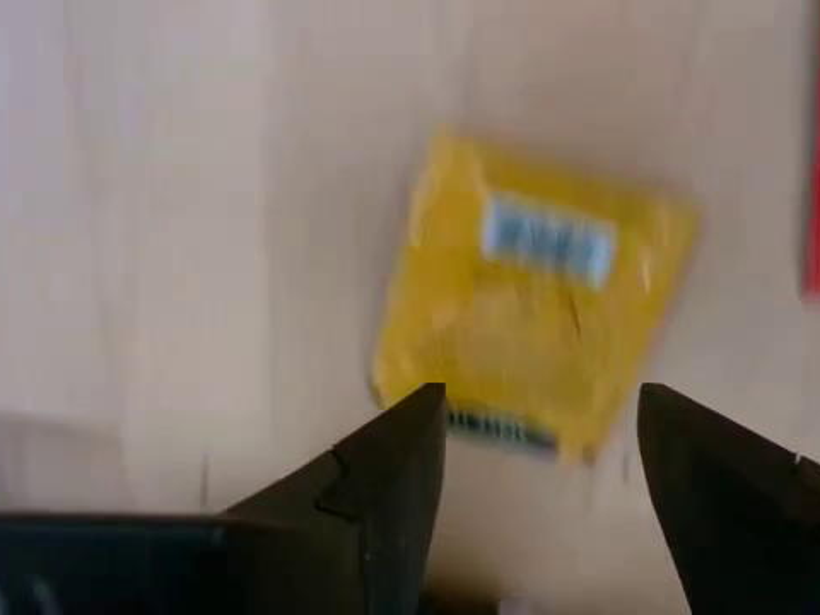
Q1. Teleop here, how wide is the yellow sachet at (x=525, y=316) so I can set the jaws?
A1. Roughly 6.9 cm.

